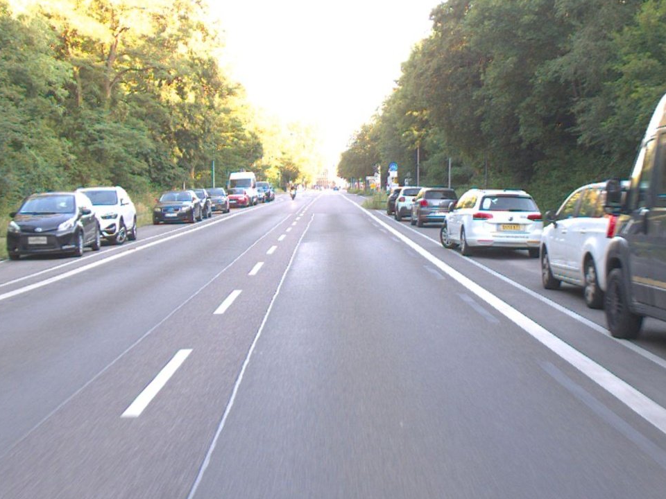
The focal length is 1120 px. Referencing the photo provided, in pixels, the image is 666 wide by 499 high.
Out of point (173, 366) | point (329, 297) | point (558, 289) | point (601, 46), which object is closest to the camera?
point (173, 366)

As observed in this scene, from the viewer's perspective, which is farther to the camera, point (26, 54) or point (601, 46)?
point (26, 54)

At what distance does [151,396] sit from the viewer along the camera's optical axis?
27.2 feet

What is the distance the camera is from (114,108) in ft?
244

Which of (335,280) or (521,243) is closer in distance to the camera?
(335,280)

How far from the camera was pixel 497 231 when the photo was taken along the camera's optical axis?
80.6ft

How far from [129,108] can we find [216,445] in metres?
70.4

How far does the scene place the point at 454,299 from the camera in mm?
15392

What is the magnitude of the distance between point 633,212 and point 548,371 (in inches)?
108

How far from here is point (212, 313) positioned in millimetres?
13704

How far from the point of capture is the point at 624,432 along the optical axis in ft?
23.3

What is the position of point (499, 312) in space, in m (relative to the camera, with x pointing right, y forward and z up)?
(2.09, 14.02, -0.74)

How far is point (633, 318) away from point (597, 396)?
3.31m

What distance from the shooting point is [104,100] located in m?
69.7

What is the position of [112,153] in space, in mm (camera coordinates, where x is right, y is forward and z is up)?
(-13901, 70585, 5776)

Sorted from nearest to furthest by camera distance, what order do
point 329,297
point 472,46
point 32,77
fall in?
point 329,297, point 472,46, point 32,77

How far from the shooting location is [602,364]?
9.97m

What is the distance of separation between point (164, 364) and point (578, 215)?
7.95 metres

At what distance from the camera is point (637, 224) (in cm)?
1118

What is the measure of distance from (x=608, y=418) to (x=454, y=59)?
49015 millimetres

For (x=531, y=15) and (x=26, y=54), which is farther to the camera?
(x=26, y=54)

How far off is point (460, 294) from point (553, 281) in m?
2.01

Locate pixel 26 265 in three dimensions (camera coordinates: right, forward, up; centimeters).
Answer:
(-669, 2472, -33)
